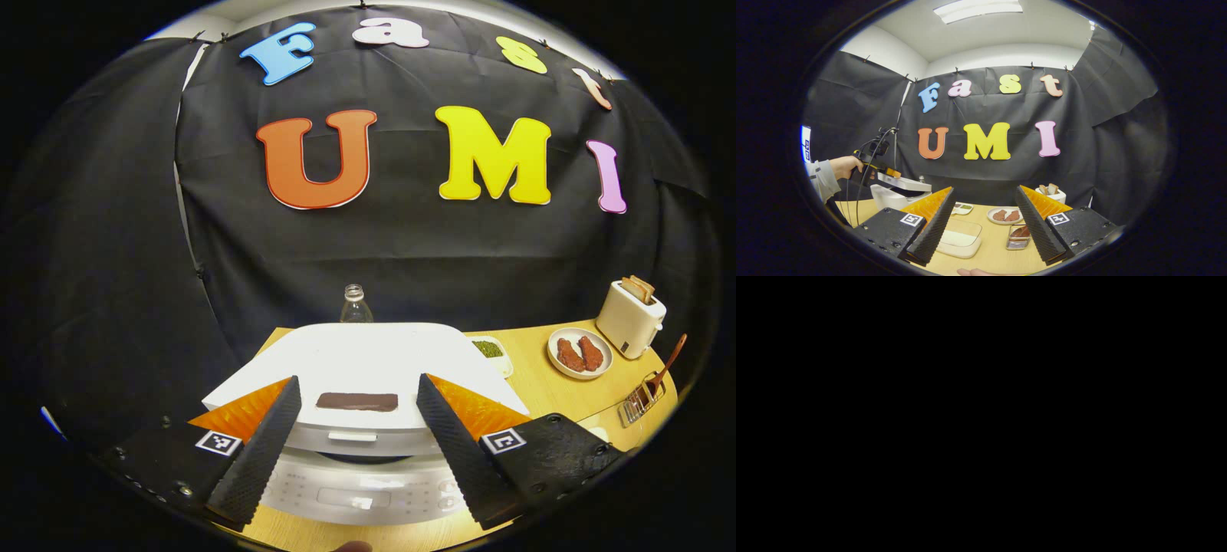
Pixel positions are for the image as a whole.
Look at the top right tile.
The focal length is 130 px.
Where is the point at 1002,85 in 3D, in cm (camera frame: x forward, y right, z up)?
(102.3, 17.3, 57.1)

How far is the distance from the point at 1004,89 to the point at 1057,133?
0.628 metres

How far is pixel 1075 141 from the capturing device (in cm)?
79.5

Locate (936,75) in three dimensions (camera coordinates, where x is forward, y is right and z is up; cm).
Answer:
(116.4, -54.0, 85.0)

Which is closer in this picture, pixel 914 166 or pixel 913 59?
pixel 914 166

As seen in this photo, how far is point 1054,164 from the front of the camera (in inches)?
31.62

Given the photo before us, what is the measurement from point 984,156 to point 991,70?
97.9 centimetres

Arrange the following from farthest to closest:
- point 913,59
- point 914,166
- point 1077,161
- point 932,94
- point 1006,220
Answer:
point 913,59
point 932,94
point 914,166
point 1077,161
point 1006,220

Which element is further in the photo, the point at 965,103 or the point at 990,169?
the point at 965,103

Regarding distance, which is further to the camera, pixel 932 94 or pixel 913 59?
pixel 913 59

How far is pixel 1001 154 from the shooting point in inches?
35.56

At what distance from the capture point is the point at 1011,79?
1027mm

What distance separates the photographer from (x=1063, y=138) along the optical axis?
828mm

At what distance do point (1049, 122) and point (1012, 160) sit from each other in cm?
46.4

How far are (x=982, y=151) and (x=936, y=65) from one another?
7.215 feet

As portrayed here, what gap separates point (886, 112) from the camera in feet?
2.967

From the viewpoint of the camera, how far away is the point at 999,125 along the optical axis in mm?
950

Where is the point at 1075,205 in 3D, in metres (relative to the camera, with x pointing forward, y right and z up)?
(0.671, 0.787, -0.628)

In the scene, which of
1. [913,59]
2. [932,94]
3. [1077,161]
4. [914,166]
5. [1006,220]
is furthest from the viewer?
[913,59]

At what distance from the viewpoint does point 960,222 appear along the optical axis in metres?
0.470

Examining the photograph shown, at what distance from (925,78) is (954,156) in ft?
3.666

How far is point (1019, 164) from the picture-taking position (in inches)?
33.89

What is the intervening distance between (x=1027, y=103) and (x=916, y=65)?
85.66 inches
